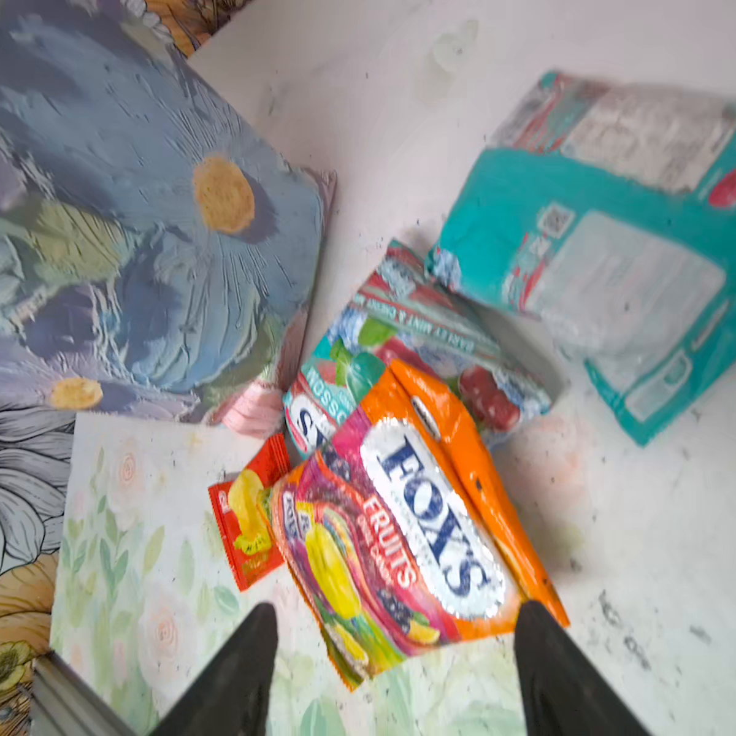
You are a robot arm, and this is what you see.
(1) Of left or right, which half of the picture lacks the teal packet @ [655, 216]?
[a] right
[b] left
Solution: b
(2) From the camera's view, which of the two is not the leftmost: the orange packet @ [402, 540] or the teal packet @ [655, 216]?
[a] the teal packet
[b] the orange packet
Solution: a
